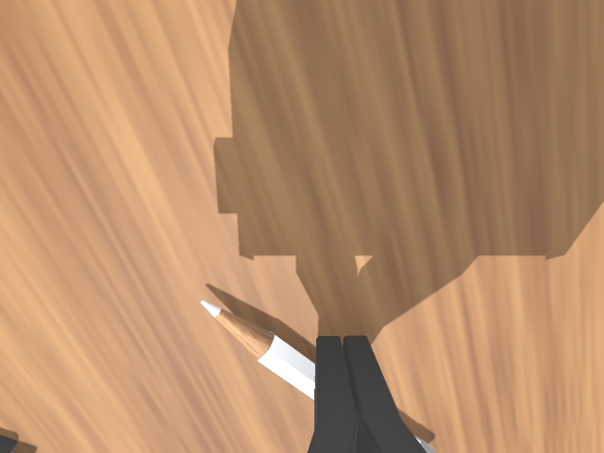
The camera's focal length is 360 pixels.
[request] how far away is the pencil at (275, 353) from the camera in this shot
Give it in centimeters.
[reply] About 10.5 cm from the camera.
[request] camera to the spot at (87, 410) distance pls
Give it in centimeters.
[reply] It's roughly 12.3 cm from the lens.
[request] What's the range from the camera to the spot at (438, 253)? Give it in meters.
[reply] Depth: 0.105 m.
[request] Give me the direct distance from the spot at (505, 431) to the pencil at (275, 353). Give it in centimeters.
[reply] Close to 9.6 cm.
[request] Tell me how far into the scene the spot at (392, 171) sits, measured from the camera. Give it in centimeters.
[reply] 9.6 cm, roughly.
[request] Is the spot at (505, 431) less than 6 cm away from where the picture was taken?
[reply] no
